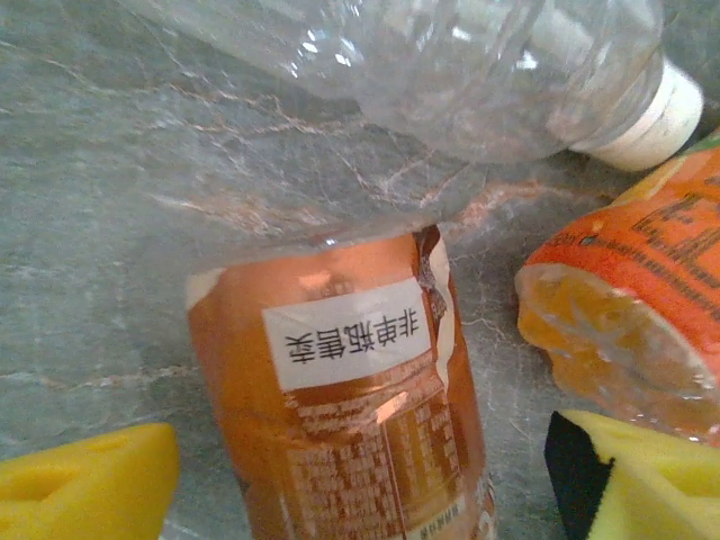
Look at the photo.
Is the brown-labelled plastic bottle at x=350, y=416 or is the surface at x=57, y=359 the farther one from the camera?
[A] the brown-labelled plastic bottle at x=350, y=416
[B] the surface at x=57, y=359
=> [B] the surface at x=57, y=359
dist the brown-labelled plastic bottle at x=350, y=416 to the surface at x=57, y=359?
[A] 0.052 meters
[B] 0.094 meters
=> [B] 0.094 meters
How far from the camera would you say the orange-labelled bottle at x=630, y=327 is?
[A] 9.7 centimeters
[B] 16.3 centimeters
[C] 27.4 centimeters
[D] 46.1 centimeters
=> [A] 9.7 centimeters
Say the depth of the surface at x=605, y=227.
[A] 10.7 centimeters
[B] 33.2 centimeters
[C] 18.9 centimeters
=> [A] 10.7 centimeters
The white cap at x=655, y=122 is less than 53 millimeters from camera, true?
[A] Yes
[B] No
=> [B] No
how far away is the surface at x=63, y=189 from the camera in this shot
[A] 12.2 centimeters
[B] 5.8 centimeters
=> [A] 12.2 centimeters
